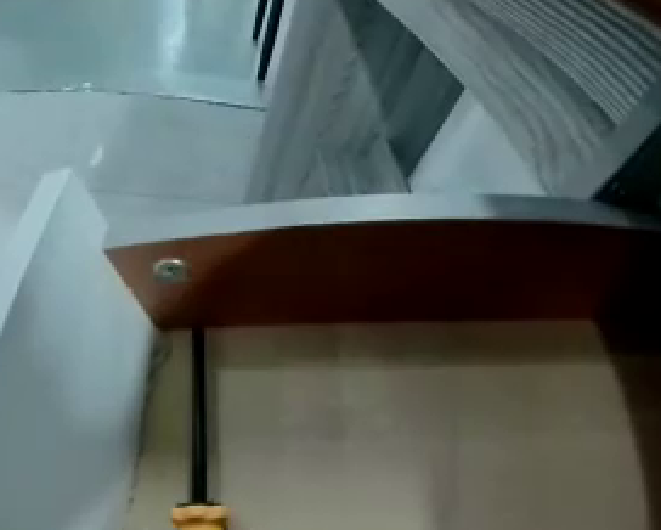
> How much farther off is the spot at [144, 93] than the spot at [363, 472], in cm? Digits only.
61.6
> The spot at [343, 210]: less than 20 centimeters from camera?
yes
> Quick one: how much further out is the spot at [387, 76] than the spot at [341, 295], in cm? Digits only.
56.1
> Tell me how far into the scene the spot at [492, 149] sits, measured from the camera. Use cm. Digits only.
71.4
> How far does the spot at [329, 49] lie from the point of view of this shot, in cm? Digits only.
64.6
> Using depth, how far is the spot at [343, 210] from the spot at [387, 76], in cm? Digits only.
68.1
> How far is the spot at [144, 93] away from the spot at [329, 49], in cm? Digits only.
40.0
